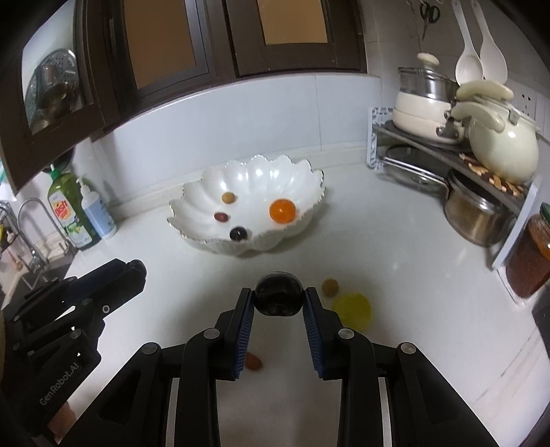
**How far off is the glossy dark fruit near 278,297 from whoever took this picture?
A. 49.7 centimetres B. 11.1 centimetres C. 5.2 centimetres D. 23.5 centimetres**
B

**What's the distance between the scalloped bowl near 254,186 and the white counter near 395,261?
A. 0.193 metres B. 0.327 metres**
B

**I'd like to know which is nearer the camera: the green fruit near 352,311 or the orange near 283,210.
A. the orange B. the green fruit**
B

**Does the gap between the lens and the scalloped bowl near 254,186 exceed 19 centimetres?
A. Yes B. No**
A

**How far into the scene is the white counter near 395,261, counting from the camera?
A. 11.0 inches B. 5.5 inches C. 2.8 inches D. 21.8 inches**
A

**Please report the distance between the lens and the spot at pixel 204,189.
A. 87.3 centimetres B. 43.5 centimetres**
B

